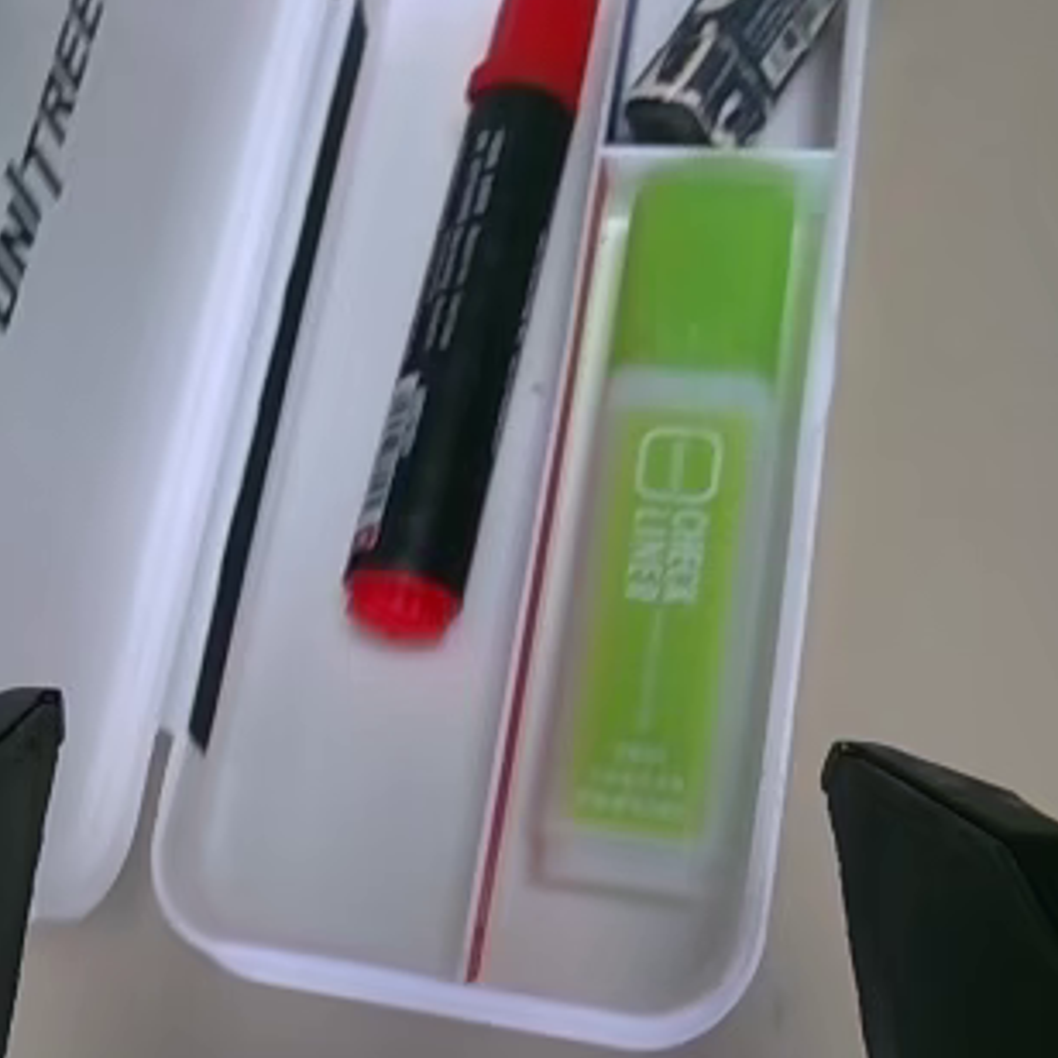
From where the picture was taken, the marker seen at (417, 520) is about 20.3 cm away.
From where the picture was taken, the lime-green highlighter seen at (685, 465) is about 20.0 cm away.
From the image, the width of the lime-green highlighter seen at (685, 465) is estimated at 2.6 cm.
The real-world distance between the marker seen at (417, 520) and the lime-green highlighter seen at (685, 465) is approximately 4.0 cm.
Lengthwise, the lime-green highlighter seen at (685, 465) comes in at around 11.5 cm.
